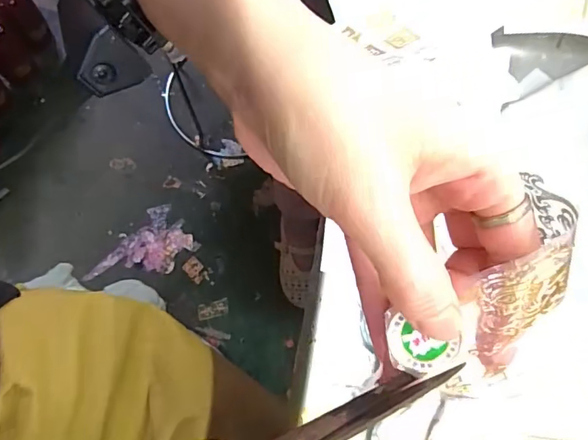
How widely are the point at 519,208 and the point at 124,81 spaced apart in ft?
0.600

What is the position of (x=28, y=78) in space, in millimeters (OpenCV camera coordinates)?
(-643, -344, 1128)

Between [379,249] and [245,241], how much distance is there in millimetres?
949

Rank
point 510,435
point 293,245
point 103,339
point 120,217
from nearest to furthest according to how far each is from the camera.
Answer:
point 510,435
point 103,339
point 293,245
point 120,217

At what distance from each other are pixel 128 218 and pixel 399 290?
1051 millimetres

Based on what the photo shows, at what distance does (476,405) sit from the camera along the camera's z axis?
0.319 meters

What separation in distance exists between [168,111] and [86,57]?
39.56 inches

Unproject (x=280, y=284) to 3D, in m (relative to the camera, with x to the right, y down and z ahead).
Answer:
(-0.030, 0.137, 1.042)

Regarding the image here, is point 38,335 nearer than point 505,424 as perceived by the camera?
No

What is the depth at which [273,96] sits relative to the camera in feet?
0.487

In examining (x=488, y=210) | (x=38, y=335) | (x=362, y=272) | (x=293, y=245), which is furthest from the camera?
(x=293, y=245)

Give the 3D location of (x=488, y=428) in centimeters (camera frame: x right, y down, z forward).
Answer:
(12.3, 13.2, 31.6)

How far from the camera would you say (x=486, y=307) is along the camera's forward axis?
0.169 metres

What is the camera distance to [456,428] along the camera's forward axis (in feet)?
1.035

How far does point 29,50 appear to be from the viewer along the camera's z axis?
3.650ft

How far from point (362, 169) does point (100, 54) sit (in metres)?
0.146

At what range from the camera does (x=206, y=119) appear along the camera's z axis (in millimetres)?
1210

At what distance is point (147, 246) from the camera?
108.8cm

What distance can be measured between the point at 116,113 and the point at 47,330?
3.066 ft

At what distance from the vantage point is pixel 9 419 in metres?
0.336

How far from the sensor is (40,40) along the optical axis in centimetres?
111.9

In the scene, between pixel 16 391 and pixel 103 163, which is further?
pixel 103 163

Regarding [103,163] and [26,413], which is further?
[103,163]
